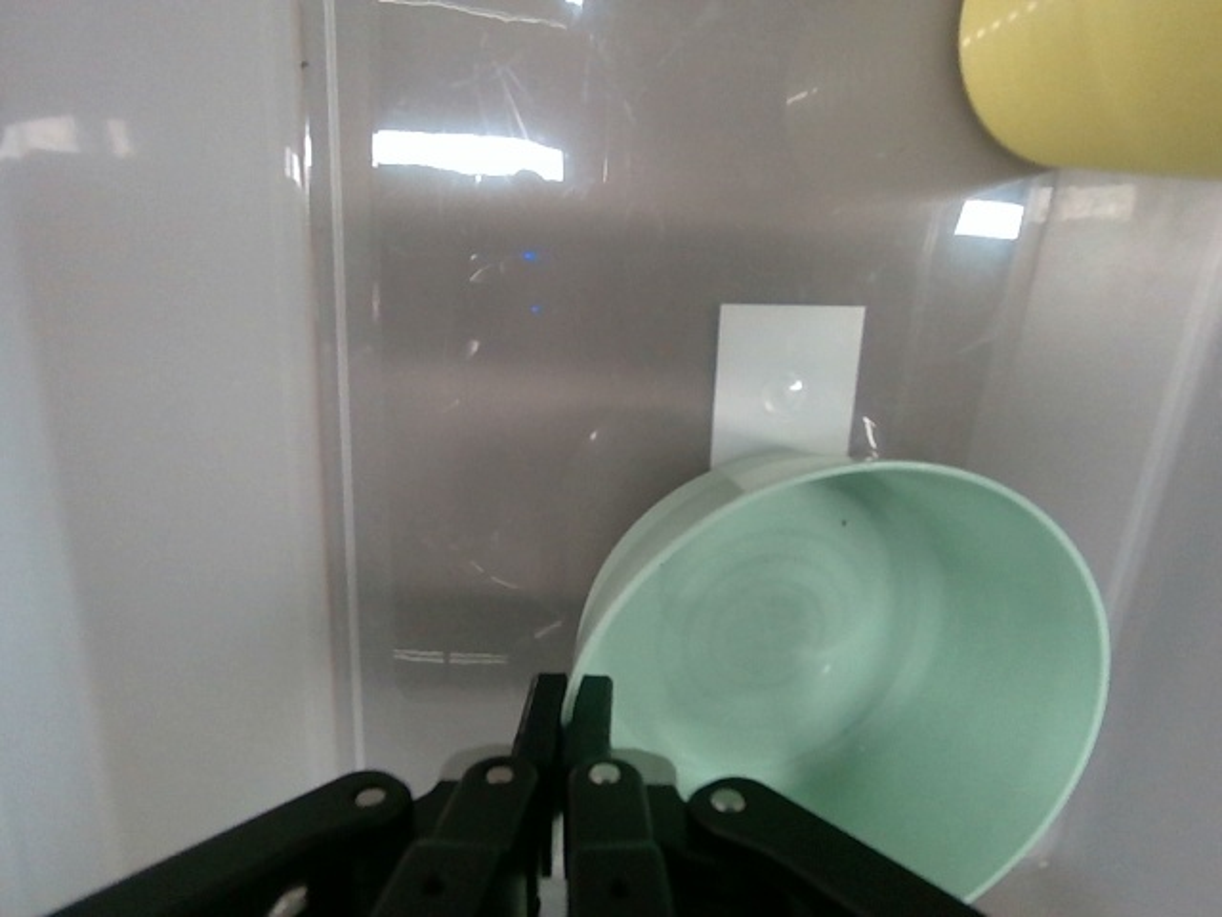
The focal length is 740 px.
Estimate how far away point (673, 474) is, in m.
0.18
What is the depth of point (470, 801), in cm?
11.0
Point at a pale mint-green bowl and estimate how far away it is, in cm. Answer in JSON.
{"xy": [871, 639], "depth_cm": 19.7}
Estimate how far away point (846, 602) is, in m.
0.19
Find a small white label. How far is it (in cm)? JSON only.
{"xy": [787, 358], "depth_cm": 17.7}
